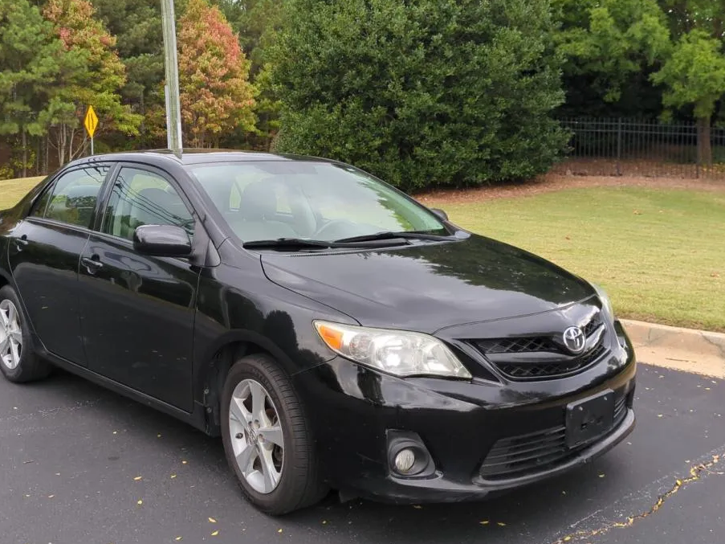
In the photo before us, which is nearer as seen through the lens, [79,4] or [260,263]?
[260,263]

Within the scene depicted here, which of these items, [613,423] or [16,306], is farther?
[16,306]

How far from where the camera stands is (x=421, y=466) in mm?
3156

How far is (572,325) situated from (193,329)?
5.77 feet

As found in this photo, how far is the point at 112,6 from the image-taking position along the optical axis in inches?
1841

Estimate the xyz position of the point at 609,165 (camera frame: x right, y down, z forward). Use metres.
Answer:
(7.80, -3.38, 25.18)

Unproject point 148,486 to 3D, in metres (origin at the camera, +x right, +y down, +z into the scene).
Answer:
(-1.04, 1.03, 3.80)

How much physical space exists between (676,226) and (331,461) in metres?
13.3

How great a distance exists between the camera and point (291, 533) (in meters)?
3.36

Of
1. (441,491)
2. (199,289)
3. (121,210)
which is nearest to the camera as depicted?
(441,491)

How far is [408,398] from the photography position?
3085 millimetres

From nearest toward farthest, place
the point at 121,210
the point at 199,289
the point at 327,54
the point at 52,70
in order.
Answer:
the point at 199,289 < the point at 121,210 < the point at 327,54 < the point at 52,70

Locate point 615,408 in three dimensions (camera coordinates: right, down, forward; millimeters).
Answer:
(1135, 613, 3602)

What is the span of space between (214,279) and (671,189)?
66.0 feet

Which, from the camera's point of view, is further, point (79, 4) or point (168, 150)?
point (79, 4)

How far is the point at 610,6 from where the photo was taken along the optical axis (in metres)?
22.3

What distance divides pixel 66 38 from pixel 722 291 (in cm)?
4084

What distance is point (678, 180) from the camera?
75.5 feet

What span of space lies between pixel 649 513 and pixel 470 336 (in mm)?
1209

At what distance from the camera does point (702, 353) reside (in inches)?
240

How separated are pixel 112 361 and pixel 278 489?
4.92ft

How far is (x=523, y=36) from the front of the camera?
20.0 metres

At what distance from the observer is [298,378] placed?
3.29 meters
